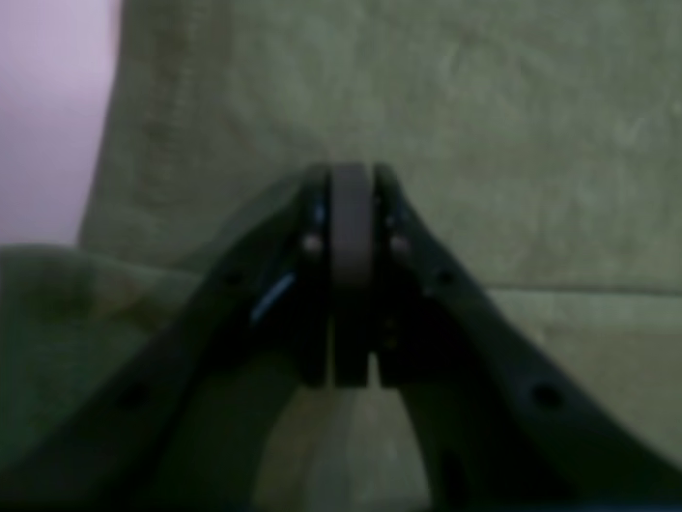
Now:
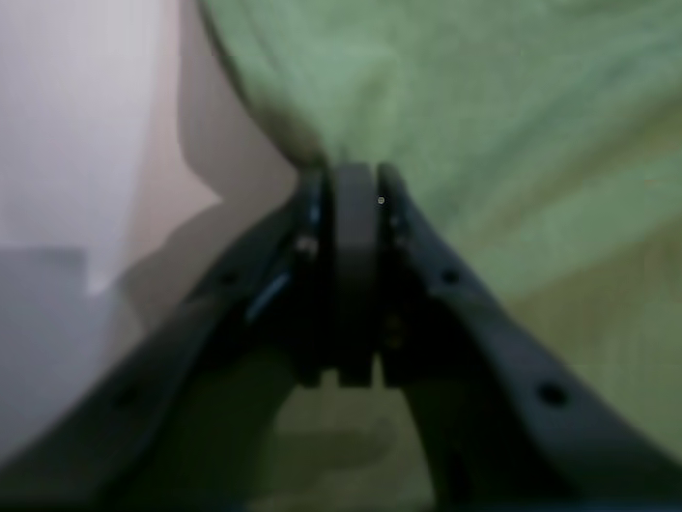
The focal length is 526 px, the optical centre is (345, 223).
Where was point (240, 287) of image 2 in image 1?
on the gripper
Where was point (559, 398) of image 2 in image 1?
on the gripper
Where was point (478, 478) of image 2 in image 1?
on the gripper
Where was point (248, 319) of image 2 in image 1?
on the gripper
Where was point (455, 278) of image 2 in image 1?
on the gripper
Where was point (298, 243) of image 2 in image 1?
on the gripper
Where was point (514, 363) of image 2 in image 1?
on the gripper
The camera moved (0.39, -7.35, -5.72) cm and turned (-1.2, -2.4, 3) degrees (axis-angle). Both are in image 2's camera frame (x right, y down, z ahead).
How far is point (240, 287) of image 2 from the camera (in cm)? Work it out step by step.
In image 1: it moves with the camera, so can't triangulate
Depth ≈ 8.3 cm
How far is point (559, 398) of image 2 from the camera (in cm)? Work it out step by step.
In image 1: it moves with the camera, so can't triangulate
Depth ≈ 6.3 cm
